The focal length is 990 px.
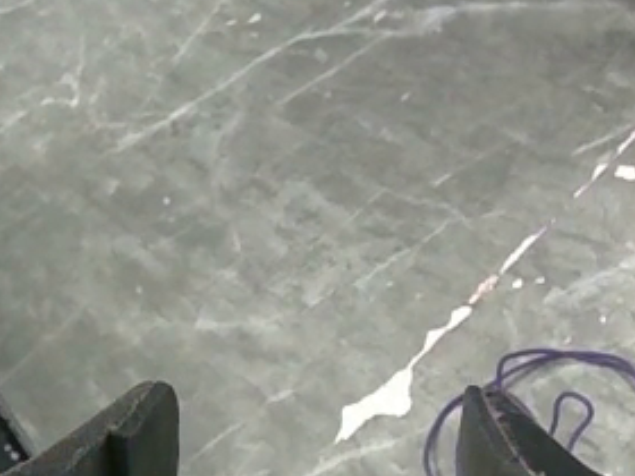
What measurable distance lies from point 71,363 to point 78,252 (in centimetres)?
5.7

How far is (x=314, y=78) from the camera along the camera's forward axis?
1.507 feet

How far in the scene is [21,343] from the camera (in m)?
0.464

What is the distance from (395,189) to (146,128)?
14.2 centimetres

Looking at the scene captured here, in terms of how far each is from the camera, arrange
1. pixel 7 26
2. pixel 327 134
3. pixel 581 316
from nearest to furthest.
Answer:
pixel 581 316
pixel 327 134
pixel 7 26

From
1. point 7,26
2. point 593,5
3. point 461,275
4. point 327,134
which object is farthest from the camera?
point 7,26

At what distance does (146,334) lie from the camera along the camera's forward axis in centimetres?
43.7

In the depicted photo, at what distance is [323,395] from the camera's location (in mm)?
389

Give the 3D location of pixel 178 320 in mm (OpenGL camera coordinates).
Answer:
(-61, -37, -433)

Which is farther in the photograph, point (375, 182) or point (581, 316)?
point (375, 182)

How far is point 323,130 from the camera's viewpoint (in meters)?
0.445

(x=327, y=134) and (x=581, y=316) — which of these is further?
(x=327, y=134)

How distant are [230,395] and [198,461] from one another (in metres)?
0.029

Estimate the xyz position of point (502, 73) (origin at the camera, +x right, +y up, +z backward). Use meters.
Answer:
(0.079, 0.069, -0.418)

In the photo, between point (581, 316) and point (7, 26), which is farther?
point (7, 26)

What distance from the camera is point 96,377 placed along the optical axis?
438 mm

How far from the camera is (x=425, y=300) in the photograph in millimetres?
388

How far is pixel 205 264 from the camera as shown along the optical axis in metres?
0.440

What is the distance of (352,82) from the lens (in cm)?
44.9

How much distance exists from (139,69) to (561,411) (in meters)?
0.283

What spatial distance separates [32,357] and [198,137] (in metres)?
0.128

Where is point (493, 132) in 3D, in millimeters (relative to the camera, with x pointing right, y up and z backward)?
(73, 43, -409)

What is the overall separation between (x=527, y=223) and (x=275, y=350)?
0.114m
